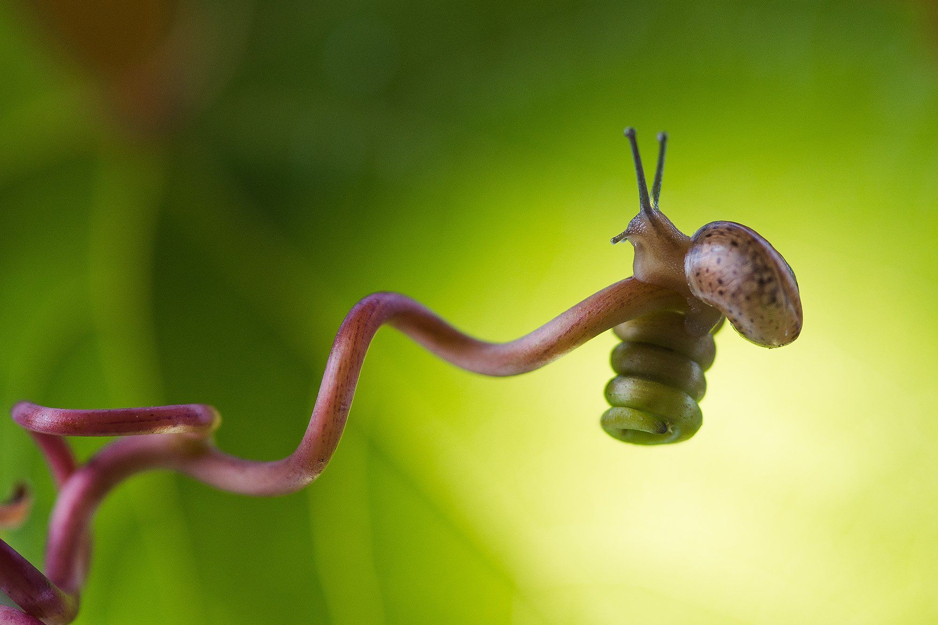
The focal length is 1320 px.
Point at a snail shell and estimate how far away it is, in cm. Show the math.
Pixel: (745, 282)
Endpoints: (698, 230), (795, 338)
Span in the image = √((795 − 698)² + (338 − 230)²) = 145 px
Actual span ≈ 1.0 cm
Distance from the camera = focal length × actual span / span in the image = 1320 × 1.0 / 145 = 9.1 cm
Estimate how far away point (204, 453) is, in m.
0.107
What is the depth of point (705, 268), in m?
0.093
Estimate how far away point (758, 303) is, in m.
0.091
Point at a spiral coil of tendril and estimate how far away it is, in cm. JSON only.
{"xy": [656, 380], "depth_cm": 9.5}
